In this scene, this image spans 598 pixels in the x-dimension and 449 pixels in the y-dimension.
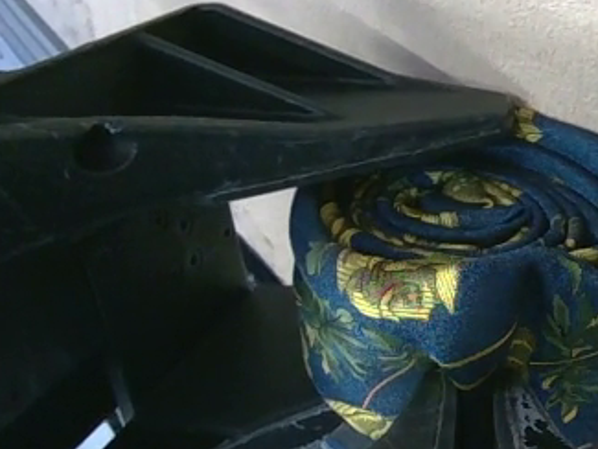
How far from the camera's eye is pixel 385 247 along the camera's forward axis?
144 mm

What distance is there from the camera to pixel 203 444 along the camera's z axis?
17.9 cm

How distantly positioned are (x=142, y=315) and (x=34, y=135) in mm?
66

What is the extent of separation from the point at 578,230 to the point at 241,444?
0.277ft

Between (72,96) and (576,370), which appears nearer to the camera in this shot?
(576,370)

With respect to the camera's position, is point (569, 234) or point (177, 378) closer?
point (569, 234)

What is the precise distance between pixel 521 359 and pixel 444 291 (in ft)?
0.062

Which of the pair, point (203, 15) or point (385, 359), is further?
point (203, 15)

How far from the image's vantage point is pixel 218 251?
21.7 cm

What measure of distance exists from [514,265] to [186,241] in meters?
0.101

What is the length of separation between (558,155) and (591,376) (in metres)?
0.045

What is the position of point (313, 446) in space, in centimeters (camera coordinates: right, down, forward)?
(0.4, 4.8, 17.9)

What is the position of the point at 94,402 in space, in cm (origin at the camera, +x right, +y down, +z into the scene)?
(-4.2, 3.8, 19.1)

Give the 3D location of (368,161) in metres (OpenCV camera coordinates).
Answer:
(0.014, -0.012, 0.153)

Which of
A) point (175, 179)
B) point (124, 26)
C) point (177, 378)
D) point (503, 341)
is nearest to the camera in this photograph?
point (503, 341)

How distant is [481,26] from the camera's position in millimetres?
169

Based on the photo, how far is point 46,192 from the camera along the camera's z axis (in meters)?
0.142

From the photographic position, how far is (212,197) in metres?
0.152

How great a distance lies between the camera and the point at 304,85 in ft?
0.588

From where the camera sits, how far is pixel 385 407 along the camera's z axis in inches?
5.74

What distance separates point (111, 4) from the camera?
0.428m

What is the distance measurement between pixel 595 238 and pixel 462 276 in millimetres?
31

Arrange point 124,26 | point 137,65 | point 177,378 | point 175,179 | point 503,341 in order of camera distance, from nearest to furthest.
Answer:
1. point 503,341
2. point 175,179
3. point 137,65
4. point 177,378
5. point 124,26
